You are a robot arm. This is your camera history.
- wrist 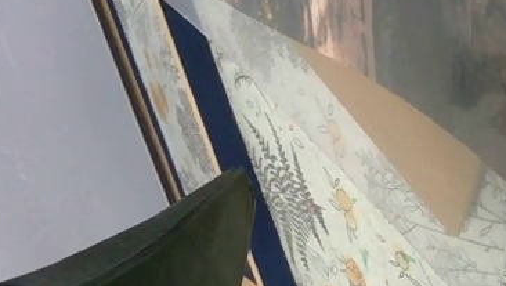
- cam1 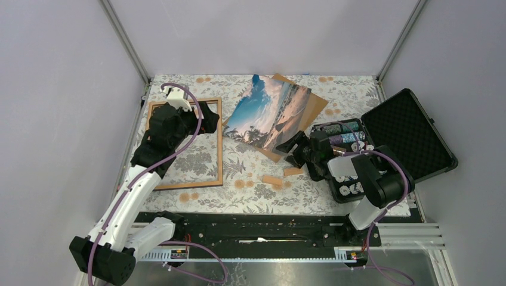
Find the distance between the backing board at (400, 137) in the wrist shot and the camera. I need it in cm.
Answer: 18.7 cm
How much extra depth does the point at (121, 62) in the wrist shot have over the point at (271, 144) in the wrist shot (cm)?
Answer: 34.0 cm
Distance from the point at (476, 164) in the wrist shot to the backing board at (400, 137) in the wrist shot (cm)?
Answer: 3.6 cm
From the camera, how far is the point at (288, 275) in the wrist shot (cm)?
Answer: 38.8 cm
